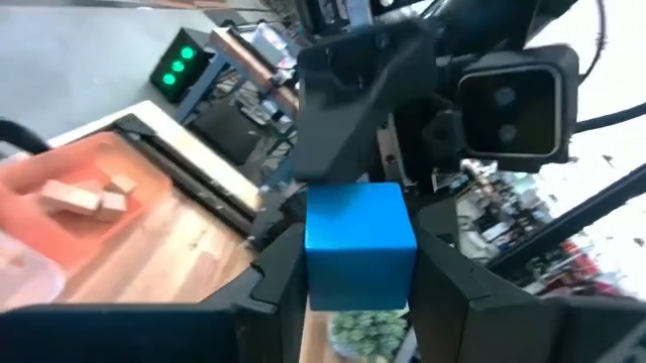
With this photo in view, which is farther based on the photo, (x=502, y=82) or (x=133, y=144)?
(x=133, y=144)

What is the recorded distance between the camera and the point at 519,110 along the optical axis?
0.161 m

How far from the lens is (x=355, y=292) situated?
0.301 ft

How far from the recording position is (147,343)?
3.5cm

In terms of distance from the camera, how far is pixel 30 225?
36.2 centimetres

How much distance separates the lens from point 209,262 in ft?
1.839

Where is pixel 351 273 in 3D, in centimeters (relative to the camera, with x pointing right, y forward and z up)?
(0.7, 8.8, -2.4)

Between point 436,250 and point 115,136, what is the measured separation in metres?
0.561

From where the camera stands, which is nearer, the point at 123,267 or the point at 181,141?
the point at 123,267

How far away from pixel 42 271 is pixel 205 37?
2430 millimetres

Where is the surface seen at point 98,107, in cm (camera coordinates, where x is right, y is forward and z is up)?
(-128.9, 184.1, 44.0)

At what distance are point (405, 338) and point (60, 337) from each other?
0.809 m

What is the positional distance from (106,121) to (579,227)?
0.883m

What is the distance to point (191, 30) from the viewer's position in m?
2.270

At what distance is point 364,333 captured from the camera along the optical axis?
0.568 meters

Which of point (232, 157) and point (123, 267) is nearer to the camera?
point (123, 267)

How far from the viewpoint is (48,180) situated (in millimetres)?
422
